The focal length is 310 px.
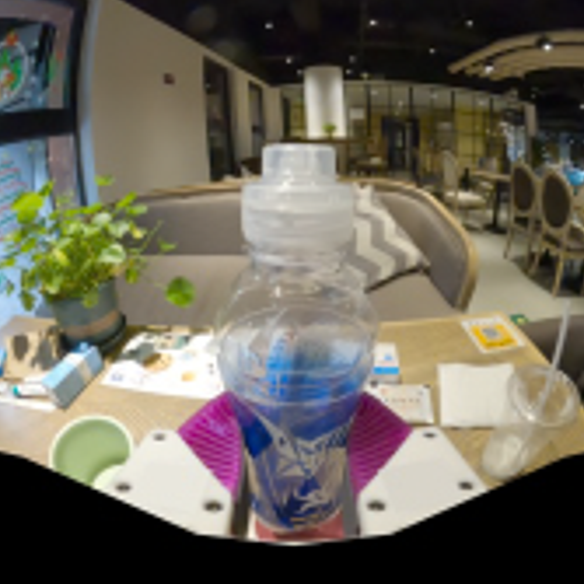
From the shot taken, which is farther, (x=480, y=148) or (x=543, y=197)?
(x=480, y=148)

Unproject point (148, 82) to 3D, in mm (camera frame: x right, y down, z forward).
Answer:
(-1182, -1667, 1825)

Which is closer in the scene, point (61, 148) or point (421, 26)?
point (61, 148)

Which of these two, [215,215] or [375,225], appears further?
[215,215]

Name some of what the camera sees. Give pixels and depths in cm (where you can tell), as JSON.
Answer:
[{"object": "clear plastic water bottle", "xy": [295, 351]}, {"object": "wooden table", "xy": [463, 351], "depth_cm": 42.3}]

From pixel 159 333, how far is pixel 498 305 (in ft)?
7.032

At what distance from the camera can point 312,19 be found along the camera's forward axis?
9.530 feet

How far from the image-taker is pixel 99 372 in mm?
410

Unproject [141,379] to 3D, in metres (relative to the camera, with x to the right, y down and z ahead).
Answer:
(-0.224, 0.135, 0.406)

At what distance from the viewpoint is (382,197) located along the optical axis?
1255 millimetres

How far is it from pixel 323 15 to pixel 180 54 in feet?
6.956

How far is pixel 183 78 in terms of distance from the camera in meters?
2.385

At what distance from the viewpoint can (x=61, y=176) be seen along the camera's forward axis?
1295 mm

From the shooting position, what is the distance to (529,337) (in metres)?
0.582

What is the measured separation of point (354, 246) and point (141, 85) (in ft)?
6.931

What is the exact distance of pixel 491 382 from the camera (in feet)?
1.142

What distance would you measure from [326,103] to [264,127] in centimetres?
164.6

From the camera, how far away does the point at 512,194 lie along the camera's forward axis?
7.389 ft
